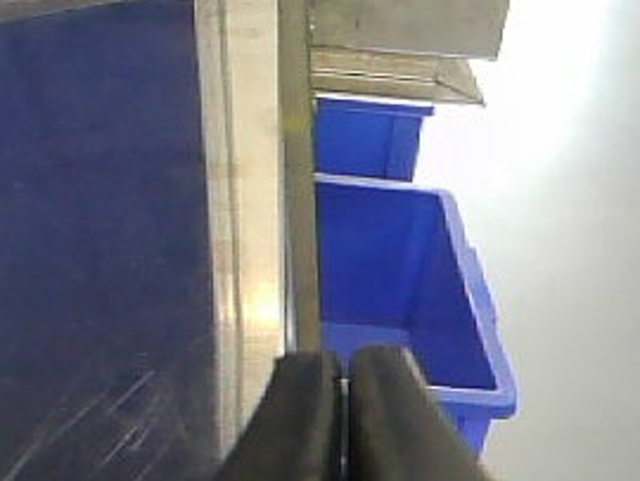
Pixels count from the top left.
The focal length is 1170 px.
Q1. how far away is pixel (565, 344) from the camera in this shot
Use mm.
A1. 1633mm

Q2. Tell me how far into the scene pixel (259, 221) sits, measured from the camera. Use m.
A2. 0.433m

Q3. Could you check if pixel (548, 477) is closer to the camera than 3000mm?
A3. yes

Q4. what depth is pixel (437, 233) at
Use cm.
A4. 127.3cm

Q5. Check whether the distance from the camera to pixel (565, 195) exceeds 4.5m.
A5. no

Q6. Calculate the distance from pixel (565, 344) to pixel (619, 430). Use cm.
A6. 17.7cm

